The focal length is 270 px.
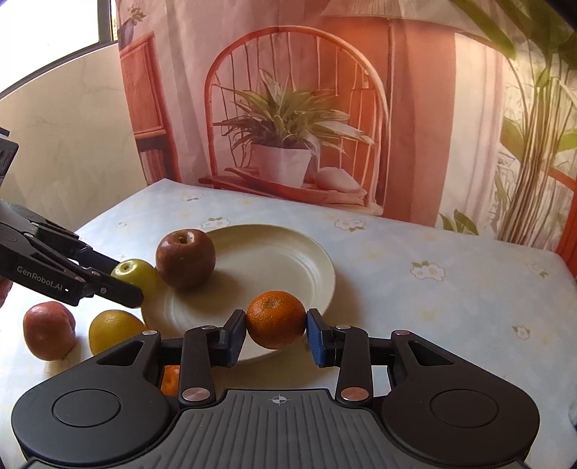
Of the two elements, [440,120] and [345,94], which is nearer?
[440,120]

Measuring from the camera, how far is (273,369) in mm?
207

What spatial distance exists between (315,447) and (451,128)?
0.479m

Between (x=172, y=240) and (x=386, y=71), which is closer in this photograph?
(x=172, y=240)

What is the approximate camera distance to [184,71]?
50.2 centimetres

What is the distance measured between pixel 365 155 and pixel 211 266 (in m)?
0.338

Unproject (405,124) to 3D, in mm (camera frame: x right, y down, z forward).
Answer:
(213, -217, 383)

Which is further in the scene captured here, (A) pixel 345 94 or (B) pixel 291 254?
(A) pixel 345 94

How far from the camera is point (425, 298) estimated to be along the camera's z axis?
0.864 ft

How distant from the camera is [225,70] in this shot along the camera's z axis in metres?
0.464

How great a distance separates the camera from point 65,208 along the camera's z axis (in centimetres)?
81.5

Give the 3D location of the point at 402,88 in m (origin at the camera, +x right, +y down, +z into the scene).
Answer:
(0.203, -0.269, 0.347)

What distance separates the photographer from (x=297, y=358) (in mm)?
214

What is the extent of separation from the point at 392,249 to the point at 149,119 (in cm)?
70.1

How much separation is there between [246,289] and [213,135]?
452mm

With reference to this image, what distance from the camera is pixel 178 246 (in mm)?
263

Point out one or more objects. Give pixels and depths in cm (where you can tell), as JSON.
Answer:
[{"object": "yellow citrus fruit", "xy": [114, 330], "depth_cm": 17.9}, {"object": "small orange fruit", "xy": [170, 379]}, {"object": "red apple", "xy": [185, 258], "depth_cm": 26.4}, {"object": "plate", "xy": [289, 260], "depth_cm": 30.7}, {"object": "pale checked cloth", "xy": [433, 289], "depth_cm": 27.2}]

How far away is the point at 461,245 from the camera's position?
0.331 metres
